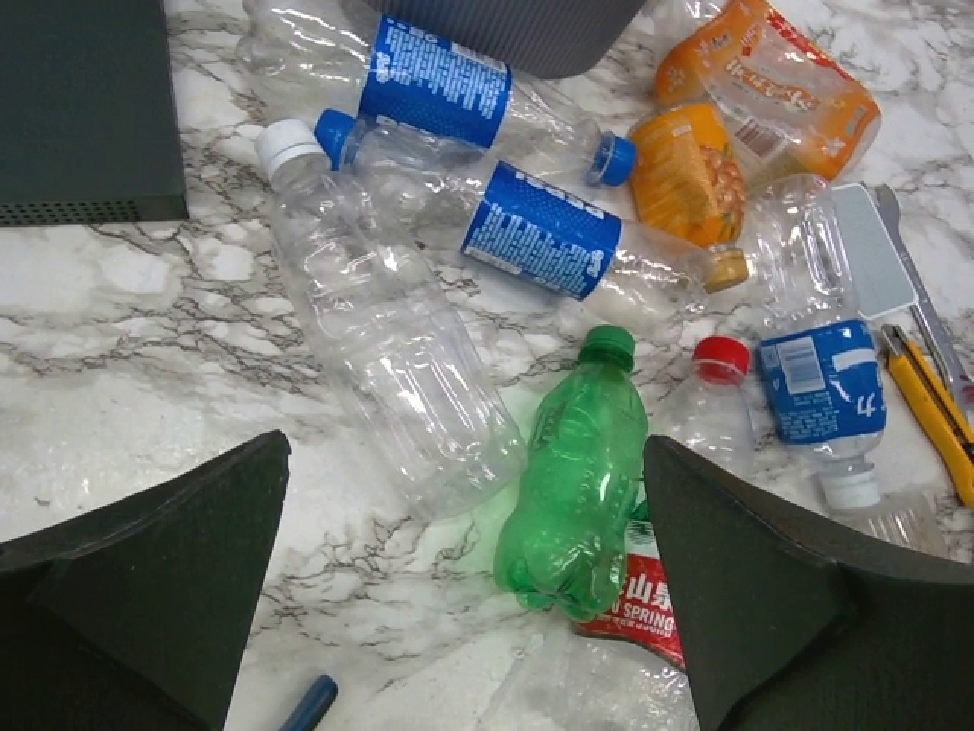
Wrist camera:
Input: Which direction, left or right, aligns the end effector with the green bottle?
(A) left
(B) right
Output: B
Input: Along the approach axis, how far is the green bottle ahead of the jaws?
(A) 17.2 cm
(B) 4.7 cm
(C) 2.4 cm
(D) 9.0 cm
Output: C
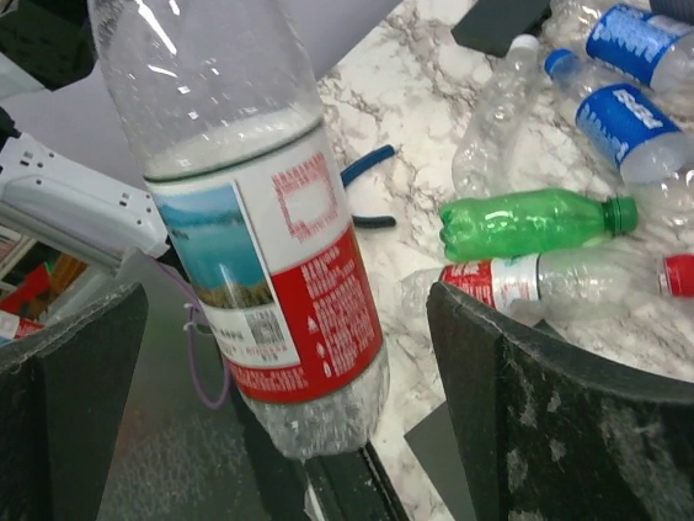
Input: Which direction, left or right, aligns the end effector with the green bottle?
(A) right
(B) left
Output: A
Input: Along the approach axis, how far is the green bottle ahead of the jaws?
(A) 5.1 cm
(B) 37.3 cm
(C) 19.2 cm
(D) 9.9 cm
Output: C
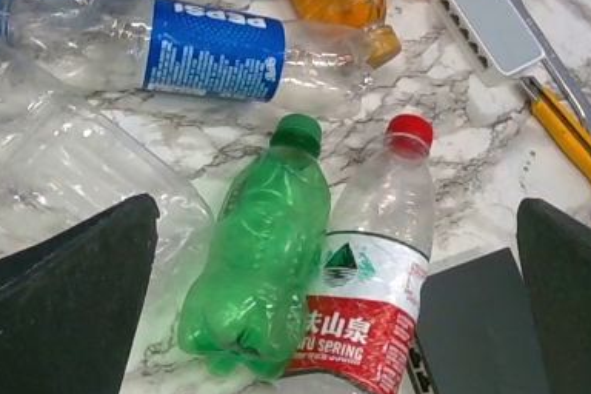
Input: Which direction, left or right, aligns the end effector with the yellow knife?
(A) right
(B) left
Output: A
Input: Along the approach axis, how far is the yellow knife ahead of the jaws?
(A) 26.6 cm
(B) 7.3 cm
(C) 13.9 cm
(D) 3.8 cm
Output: A
